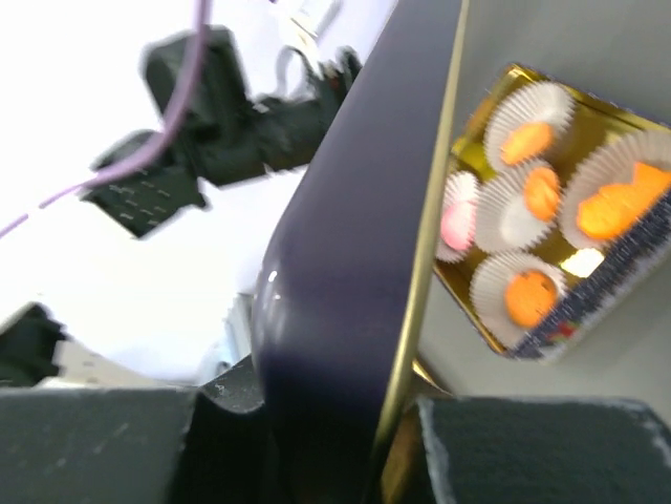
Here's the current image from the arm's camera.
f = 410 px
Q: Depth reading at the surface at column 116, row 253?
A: 74.6 cm
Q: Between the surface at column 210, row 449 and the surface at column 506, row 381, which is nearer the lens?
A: the surface at column 210, row 449
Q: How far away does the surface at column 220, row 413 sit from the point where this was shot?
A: 3.2 cm
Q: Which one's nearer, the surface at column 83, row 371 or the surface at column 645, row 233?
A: the surface at column 645, row 233
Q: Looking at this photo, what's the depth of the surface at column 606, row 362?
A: 27.0 cm
